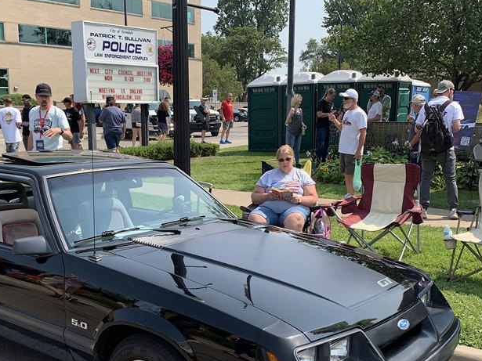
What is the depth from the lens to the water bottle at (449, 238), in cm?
531.6
